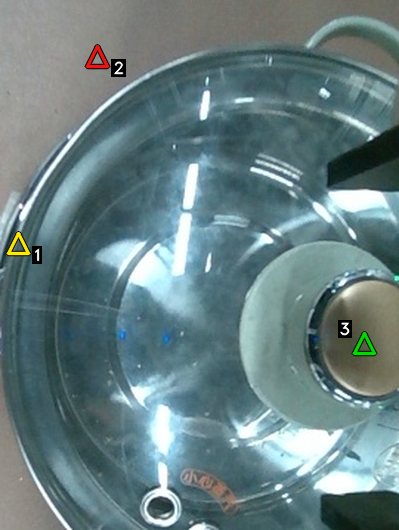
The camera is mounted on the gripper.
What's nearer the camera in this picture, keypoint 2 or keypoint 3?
keypoint 3
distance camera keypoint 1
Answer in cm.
about 21.7cm
